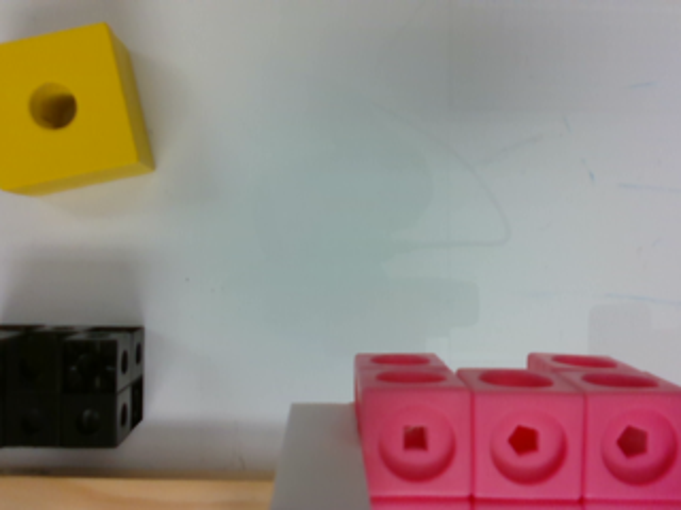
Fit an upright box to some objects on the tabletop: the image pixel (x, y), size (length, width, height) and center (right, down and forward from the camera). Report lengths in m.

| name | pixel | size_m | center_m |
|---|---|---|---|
| black interlocking cube block | [96, 419] | [0.021, 0.018, 0.036] | [-0.087, 0.057, 0.245] |

